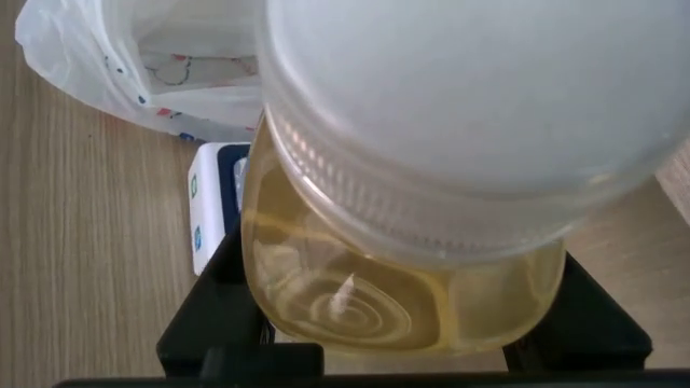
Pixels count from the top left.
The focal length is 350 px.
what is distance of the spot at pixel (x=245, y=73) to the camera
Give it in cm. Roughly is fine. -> about 38 cm
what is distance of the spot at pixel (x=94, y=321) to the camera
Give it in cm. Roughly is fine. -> about 22 cm
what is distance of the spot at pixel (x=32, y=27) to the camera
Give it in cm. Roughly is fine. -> about 25 cm
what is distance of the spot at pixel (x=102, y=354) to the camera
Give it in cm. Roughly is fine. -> about 22 cm
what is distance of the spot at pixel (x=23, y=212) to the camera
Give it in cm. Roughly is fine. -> about 23 cm
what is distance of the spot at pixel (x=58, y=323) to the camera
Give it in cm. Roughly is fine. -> about 21 cm
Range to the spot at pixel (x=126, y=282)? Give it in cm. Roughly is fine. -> about 24 cm
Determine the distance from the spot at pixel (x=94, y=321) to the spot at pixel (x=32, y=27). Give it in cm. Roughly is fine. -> about 21 cm
